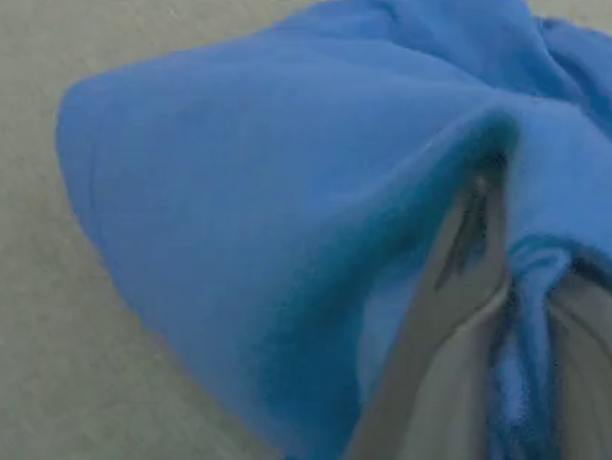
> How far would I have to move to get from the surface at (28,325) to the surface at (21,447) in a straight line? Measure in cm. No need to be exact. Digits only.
3
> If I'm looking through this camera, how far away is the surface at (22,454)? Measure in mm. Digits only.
201
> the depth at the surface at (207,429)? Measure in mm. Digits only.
198
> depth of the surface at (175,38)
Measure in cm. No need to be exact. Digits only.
26
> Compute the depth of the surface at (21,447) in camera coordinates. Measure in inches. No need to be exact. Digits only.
8
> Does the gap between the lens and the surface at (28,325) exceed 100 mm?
Yes
